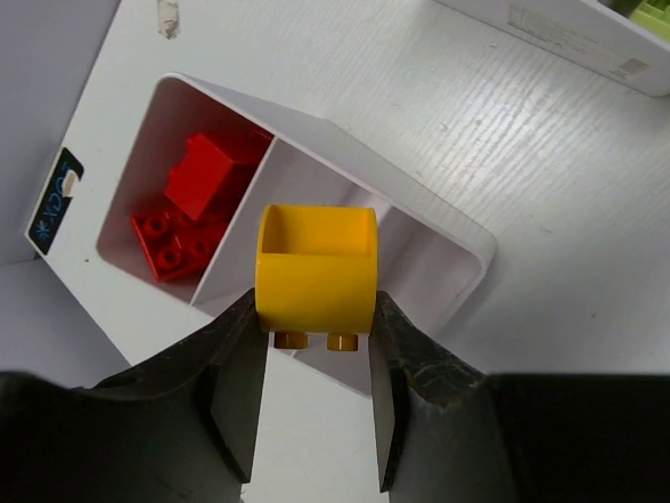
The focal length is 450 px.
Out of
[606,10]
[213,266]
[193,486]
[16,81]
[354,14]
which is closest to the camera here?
[193,486]

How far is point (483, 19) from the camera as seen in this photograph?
24.0 cm

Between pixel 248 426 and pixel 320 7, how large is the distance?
26.4 cm

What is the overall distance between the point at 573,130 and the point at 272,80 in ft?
0.63

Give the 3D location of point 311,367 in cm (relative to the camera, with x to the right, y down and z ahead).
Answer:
(-1.2, 5.8, 22.2)

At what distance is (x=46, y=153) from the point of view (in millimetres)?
405

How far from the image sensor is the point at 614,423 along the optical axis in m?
0.03

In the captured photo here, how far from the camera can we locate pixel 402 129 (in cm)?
27.3

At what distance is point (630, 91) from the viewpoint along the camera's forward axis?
222 mm

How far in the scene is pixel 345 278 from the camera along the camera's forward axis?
0.13m

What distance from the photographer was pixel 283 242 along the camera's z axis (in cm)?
13.7

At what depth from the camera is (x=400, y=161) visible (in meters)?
0.28

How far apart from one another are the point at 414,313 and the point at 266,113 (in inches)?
6.09

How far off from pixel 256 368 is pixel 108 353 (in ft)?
1.31

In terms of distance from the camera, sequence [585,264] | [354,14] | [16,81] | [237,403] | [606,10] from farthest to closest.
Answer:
[16,81], [354,14], [585,264], [606,10], [237,403]

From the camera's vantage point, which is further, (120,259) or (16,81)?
(16,81)

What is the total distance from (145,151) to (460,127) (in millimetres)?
171

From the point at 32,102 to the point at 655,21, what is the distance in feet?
1.38

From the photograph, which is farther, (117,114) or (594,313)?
(117,114)

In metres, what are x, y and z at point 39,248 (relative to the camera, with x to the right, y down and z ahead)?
(-0.295, -0.004, 0.443)

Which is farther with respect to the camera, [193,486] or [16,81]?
[16,81]

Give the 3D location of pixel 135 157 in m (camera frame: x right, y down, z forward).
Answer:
(-0.086, -0.040, 0.191)

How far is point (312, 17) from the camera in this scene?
287 millimetres
